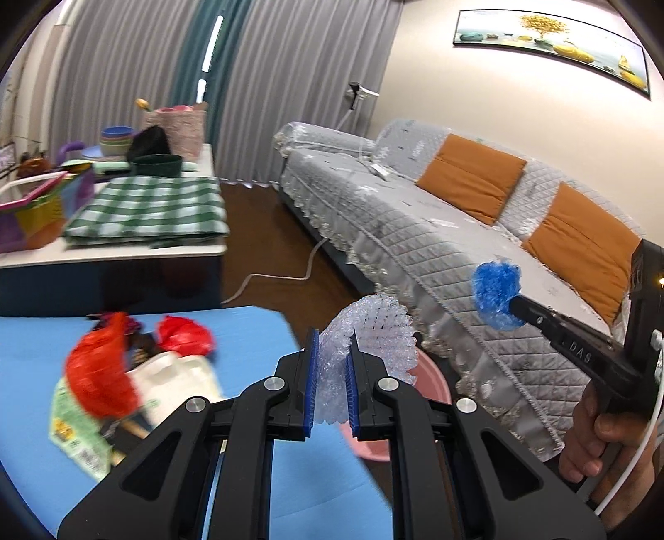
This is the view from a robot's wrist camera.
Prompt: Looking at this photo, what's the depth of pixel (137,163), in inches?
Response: 17.8 inches

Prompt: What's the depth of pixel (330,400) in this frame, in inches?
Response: 4.3 inches

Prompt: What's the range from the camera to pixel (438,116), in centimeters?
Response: 142.3 centimeters

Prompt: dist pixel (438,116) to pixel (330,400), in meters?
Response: 1.882 meters

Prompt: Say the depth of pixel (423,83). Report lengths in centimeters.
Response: 148.5 centimeters

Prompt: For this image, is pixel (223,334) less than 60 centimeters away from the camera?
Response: yes

